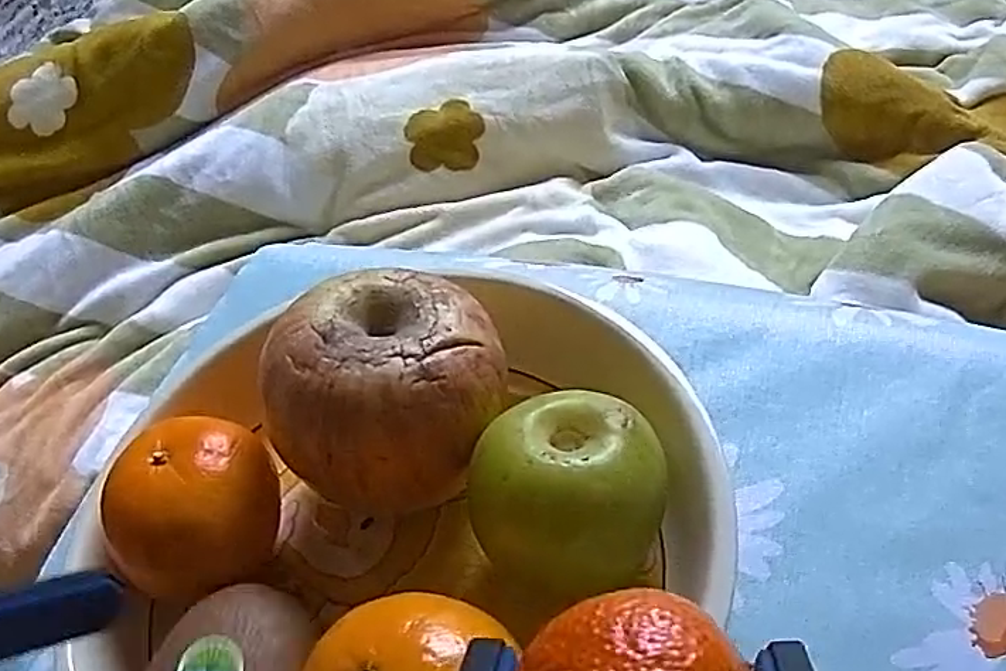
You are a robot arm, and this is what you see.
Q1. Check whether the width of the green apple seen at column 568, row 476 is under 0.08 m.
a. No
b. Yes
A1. b

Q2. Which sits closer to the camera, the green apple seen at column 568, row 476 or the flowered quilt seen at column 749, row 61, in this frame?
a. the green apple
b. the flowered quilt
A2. a

